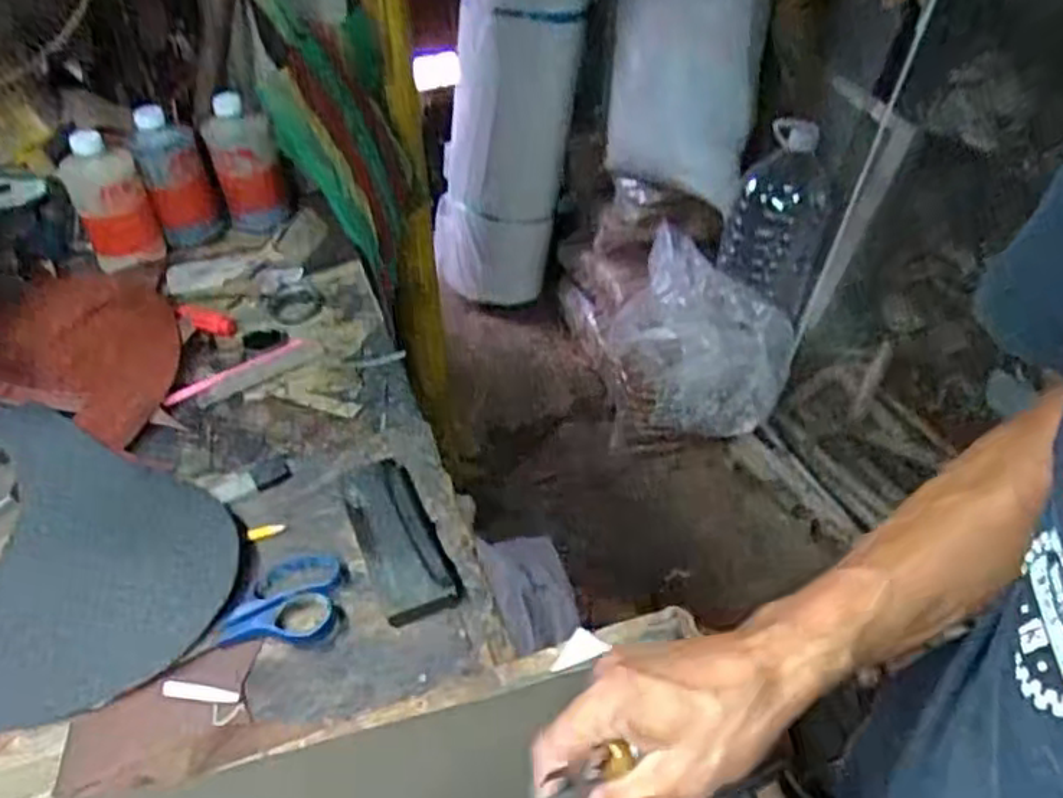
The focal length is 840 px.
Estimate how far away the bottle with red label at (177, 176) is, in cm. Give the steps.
Edges: (146, 103), (202, 244)
Actual size ≈ 17.3 cm
Size in the image = √((202 - 146)² + (244 - 103)²) = 152 px
Distance from the camera = focal length × actual size / size in the image = 840 × 17.3 / 152 = 95.6 cm
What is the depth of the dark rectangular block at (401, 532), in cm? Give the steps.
Edges: (367, 464), (427, 614)
Actual size ≈ 12.3 cm
Size in the image = √((427 - 367)² + (614 - 464)²) = 162 px
Distance from the camera = focal length × actual size / size in the image = 840 × 12.3 / 162 = 63.8 cm
